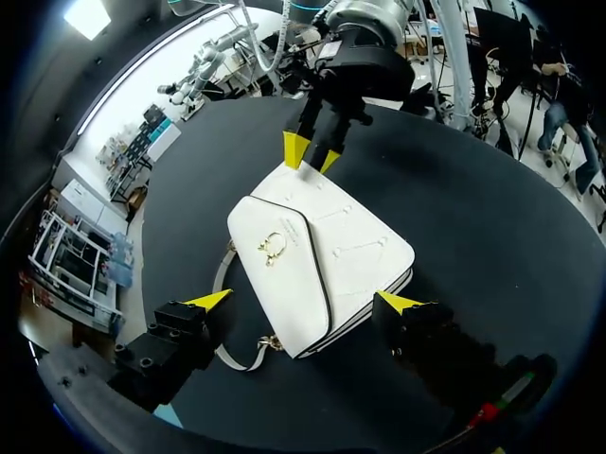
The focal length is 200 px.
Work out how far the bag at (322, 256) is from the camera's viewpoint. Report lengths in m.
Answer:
I'd estimate 0.172 m.
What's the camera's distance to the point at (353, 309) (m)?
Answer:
Roughly 0.137 m from the viewpoint.
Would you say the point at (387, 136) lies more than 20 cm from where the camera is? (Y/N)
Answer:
Y.
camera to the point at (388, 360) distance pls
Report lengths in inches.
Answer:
Close to 5.7 in.
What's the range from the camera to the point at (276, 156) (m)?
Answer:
The depth is 0.384 m.
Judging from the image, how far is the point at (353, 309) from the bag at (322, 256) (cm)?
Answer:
It comes to 5.4 cm.
